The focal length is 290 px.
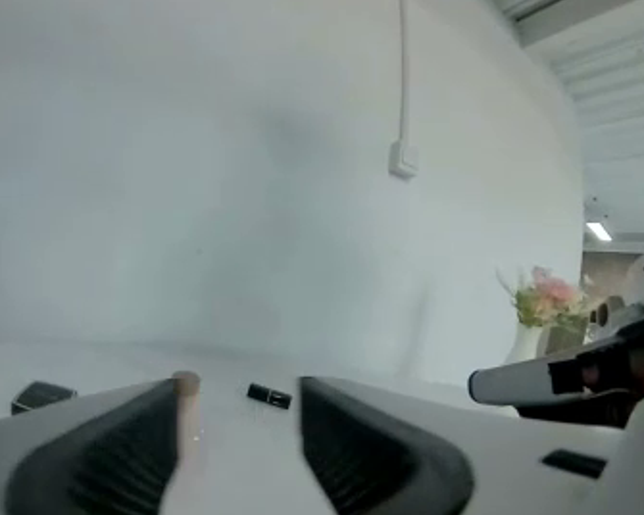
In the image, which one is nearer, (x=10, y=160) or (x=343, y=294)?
(x=10, y=160)

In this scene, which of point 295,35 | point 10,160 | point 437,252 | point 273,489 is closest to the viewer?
point 273,489

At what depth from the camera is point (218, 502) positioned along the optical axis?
21.9 centimetres

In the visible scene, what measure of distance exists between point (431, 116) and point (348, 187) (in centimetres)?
43.0

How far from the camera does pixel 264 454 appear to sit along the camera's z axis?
316mm

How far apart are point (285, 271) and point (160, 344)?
31.9cm

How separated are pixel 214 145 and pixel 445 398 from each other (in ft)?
2.458

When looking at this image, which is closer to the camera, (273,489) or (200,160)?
(273,489)

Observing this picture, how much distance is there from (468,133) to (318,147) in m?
0.647

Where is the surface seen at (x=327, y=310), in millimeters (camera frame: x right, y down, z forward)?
(16, 131, 732)

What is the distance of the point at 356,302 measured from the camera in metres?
0.775

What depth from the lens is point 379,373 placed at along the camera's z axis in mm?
804

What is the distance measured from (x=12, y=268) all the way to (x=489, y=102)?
1623 mm

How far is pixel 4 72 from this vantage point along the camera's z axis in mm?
297

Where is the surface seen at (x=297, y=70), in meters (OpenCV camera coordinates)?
(-0.041, -0.465, 0.645)

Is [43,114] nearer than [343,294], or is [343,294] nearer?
[43,114]

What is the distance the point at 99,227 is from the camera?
0.451 meters

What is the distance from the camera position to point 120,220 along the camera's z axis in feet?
1.550

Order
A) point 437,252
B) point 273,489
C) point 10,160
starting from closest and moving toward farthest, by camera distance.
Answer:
point 273,489 < point 10,160 < point 437,252

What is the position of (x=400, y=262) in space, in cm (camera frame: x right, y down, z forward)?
(22.3, 1.4, 84.4)

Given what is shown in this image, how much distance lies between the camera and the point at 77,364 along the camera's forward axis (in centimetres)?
34.1

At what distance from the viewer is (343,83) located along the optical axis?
715mm

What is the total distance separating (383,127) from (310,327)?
0.574 metres
